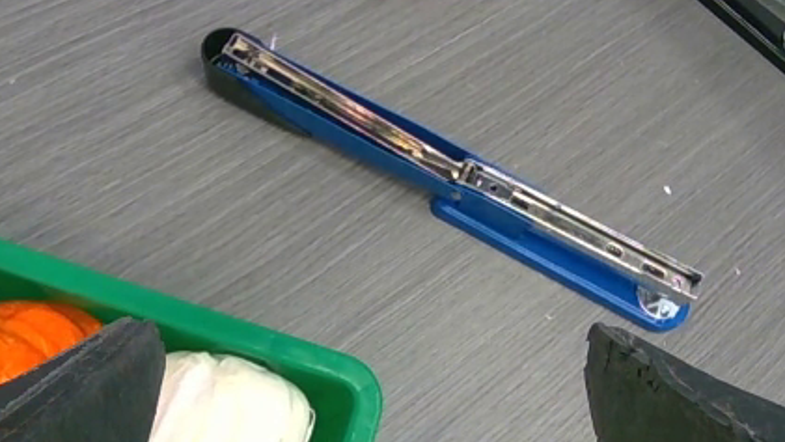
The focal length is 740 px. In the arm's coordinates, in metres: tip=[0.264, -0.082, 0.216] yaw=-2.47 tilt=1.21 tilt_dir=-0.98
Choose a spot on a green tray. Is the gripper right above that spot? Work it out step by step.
Green tray: pixel (330, 413)
Where the gripper would land: (294, 411)
Error right in the image ≈ 0.018 m
Error up in the image ≈ 0.002 m
Image right, in the arm's axes = (cos(yaw), sin(yaw)) = (cos(-2.47), sin(-2.47)) = (-0.783, -0.622)
Image up, in the arm's axes = (-sin(yaw), cos(yaw)) = (0.622, -0.783)
Move = error right * image right + error up * image up = 0.018 * (-0.783, -0.622) + 0.002 * (0.622, -0.783) = (-0.013, -0.013) m
New position = tip + move = (0.264, -0.082) + (-0.013, -0.013) = (0.251, -0.095) m
Length of the move = sqrt((-0.013)^2 + (-0.013)^2) = 0.018 m
Lined up (within 0.02 m)? 0.018 < 0.02, so yes
